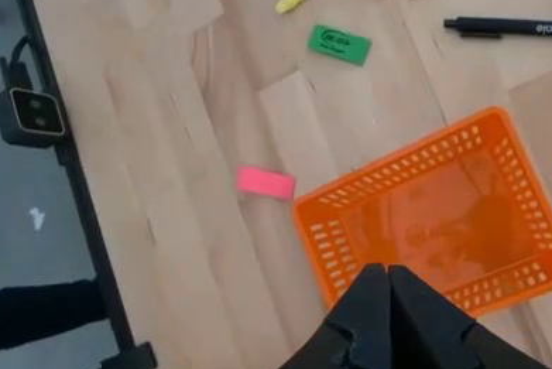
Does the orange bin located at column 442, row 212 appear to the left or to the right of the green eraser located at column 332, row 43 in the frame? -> right
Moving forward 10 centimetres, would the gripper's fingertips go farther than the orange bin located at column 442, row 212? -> Nope.
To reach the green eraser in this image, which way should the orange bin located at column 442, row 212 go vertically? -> up
